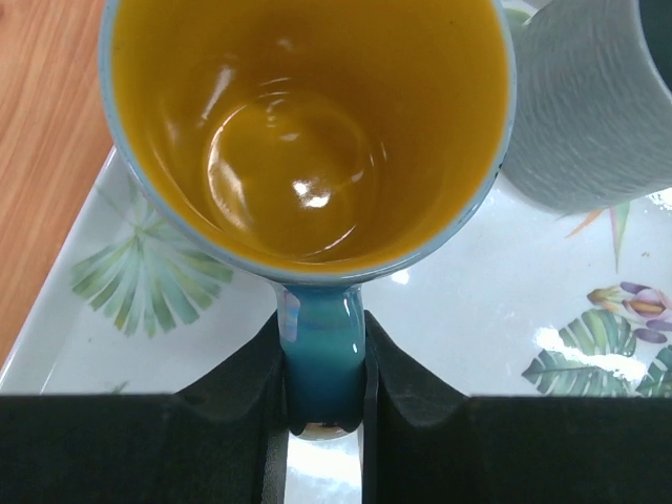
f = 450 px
Can you see whether the surface at (x=581, y=28) or the surface at (x=297, y=212) is farther from the camera? the surface at (x=581, y=28)
Where along the depth axis is the surface at (x=288, y=229), counting from the camera? Round it. 14 centimeters
Estimate how far from the lens the surface at (x=381, y=418) is. Round it. 8 centimeters
Determine whether the surface at (x=569, y=79) or the surface at (x=385, y=300) is closer to the camera. the surface at (x=569, y=79)
Roughly how far is the surface at (x=381, y=418) from the surface at (x=385, y=300) in the actual scene? Round it. 13 centimeters
Give the depth of the surface at (x=310, y=444) relative to the camera. Round it. 20 centimeters
How far is the surface at (x=297, y=212) from the surface at (x=310, y=444)? Round it. 11 centimeters
Give an estimate of the distance between the surface at (x=288, y=229) and the surface at (x=569, y=79). Round it. 13 centimeters
